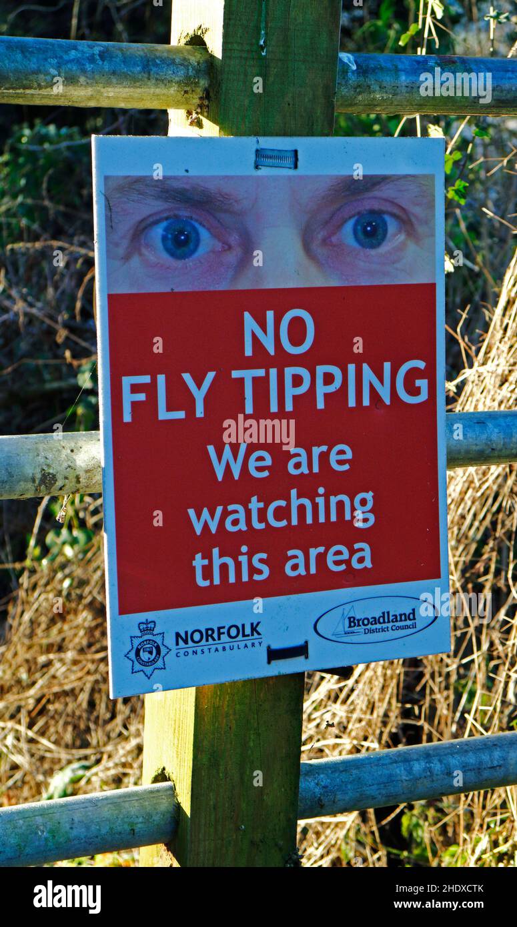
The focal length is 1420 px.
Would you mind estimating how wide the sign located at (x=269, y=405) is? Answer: 26.6 cm.
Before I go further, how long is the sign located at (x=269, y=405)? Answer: 42.0 cm.
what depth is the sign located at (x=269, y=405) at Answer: 111.7 cm.
